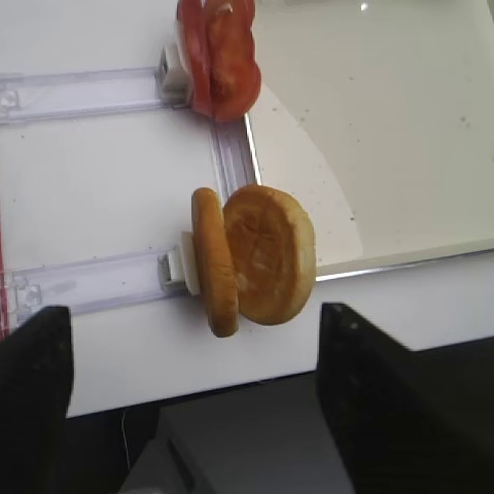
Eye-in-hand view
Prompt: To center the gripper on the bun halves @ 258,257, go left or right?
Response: right

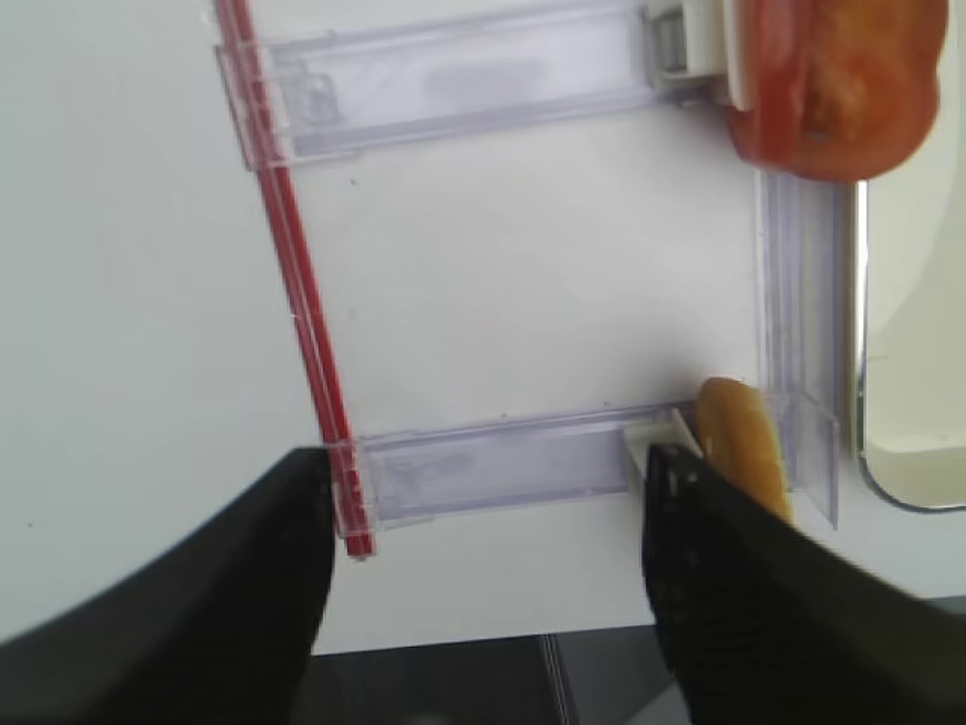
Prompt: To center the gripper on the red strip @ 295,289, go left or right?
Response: left

